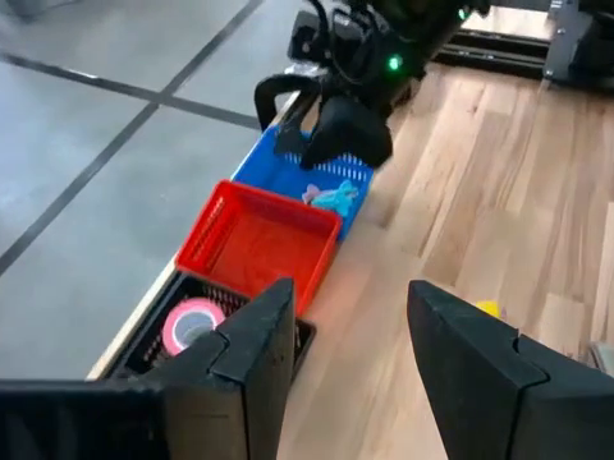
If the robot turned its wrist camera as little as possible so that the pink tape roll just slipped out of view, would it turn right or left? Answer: right
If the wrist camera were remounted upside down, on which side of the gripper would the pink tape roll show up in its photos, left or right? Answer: right
